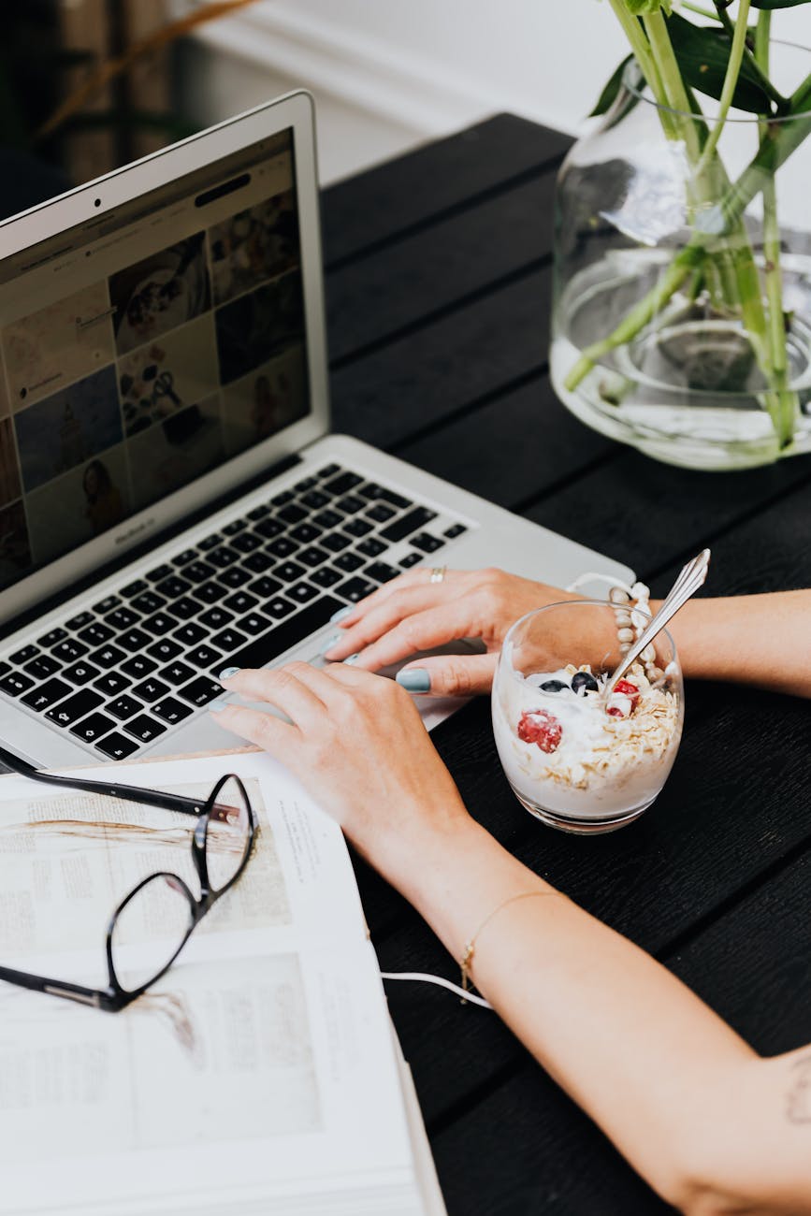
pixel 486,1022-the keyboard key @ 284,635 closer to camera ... pixel 486,1022
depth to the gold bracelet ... 78 cm
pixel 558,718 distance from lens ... 82 cm
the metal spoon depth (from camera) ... 84 cm
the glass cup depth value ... 82 cm
